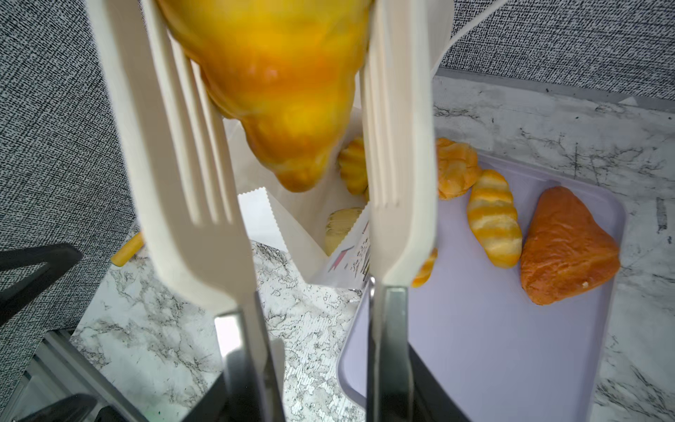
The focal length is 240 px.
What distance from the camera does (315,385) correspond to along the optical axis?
1.116 feet

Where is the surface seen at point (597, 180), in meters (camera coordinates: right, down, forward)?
(0.379, -0.028, 0.331)

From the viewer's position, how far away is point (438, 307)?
0.328 m

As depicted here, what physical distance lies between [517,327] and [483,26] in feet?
1.385

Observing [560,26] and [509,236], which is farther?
[560,26]

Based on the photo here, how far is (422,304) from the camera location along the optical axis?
0.334m

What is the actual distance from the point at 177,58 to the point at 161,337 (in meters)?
0.510

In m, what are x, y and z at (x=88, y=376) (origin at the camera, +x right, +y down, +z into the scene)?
(-0.433, 0.296, 0.428)

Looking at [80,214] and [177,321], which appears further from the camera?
[80,214]

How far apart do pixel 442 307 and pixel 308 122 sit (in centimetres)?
33.8

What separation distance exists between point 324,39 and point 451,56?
1.590 ft

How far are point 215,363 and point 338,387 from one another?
0.204 m

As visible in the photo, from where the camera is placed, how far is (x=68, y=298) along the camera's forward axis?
0.498 metres

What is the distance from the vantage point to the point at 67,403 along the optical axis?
10.7 cm

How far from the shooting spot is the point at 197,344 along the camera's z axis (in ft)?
1.309

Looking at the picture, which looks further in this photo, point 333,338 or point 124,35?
point 333,338

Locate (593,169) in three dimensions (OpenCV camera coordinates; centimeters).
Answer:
(37.8, -4.4, 33.5)

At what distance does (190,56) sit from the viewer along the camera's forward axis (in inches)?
2.48

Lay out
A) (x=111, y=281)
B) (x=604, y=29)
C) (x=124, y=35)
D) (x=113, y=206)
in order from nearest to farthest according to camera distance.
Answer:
(x=124, y=35) < (x=604, y=29) < (x=111, y=281) < (x=113, y=206)

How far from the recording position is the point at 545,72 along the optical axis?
39.3cm

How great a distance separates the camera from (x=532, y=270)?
11.58 inches

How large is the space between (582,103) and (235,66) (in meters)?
0.525

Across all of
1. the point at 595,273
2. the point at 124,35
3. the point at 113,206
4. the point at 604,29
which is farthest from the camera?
the point at 113,206
